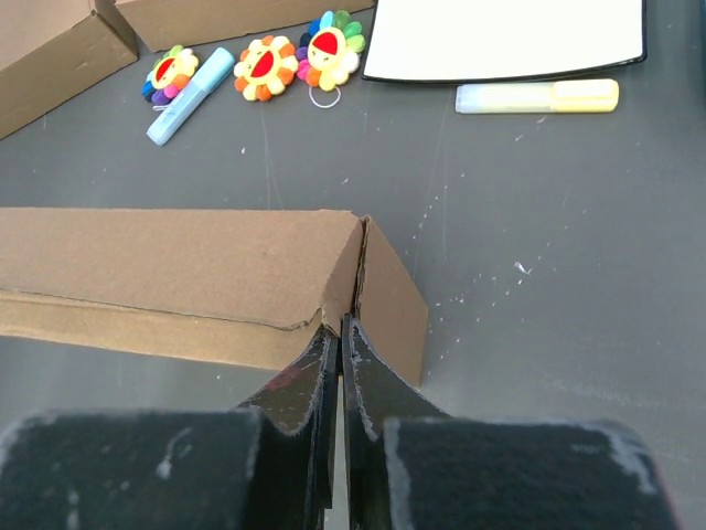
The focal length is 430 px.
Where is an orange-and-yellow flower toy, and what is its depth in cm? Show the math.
Location: (266, 69)
Endpoints: (243, 94), (289, 40)
Apparent size = sqrt((289 - 243)**2 + (94 - 40)**2) = 71 px
Physical size ~ 6.7 cm
Depth = focal length * physical size / apparent size = 430 * 6.7 / 71 = 40.6 cm
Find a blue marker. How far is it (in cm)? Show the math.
Location: (210, 76)
Endpoints: (153, 141), (230, 53)
Apparent size = sqrt((230 - 153)**2 + (141 - 53)**2) = 117 px
Physical size ~ 11.8 cm
Depth = focal length * physical size / apparent size = 430 * 11.8 / 117 = 43.4 cm
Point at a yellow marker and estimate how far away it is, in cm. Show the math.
Location: (591, 94)
Endpoints: (536, 83), (537, 111)
Apparent size = sqrt((537 - 536)**2 + (111 - 83)**2) = 28 px
Physical size ~ 2.2 cm
Depth = focal length * physical size / apparent size = 430 * 2.2 / 28 = 33.8 cm
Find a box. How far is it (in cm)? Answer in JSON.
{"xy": [216, 286], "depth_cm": 15.8}
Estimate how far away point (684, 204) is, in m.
0.29
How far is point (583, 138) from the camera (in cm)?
32.5
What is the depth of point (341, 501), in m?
0.09
